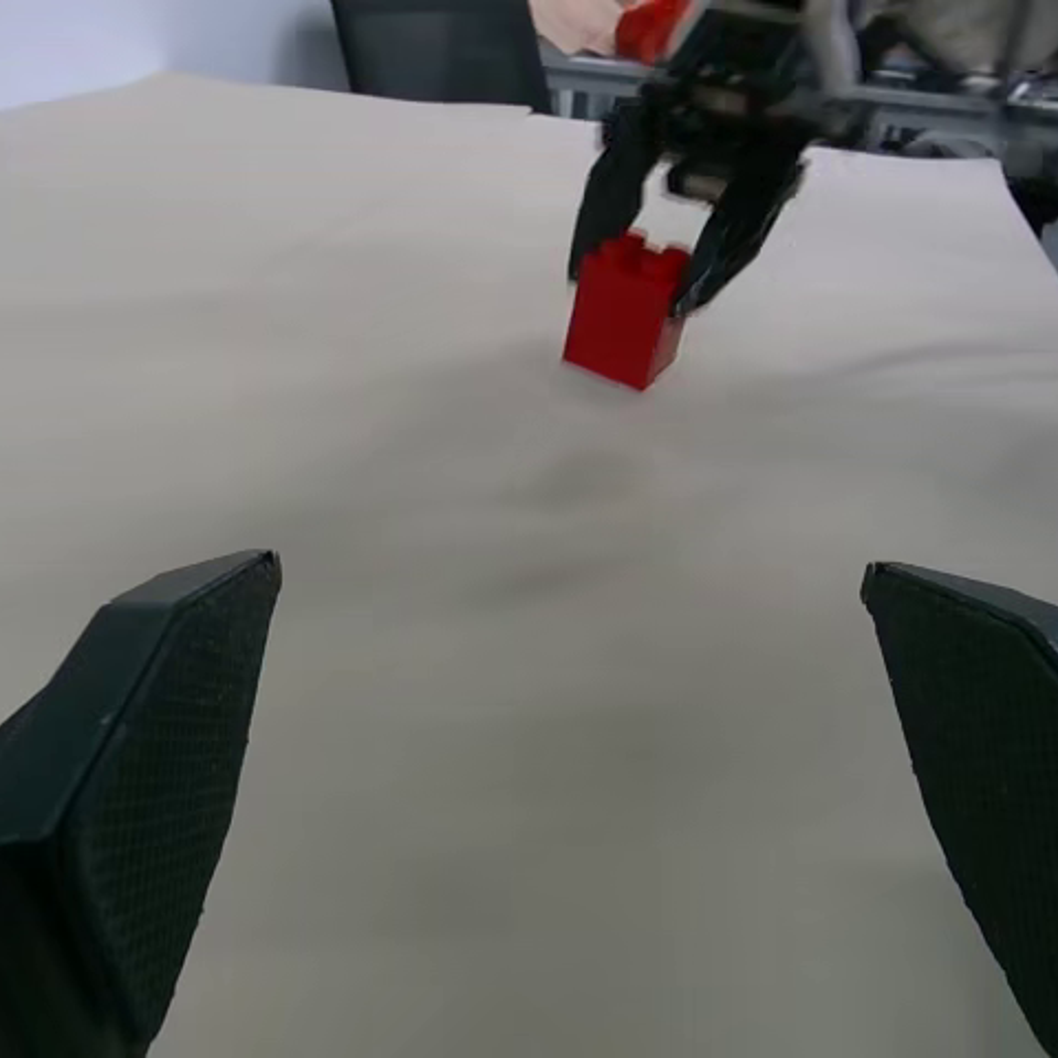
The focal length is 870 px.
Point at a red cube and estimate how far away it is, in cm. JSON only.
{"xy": [627, 311], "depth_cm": 34.2}
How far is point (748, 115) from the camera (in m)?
0.302
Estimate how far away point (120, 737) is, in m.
0.062
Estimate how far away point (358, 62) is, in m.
1.050
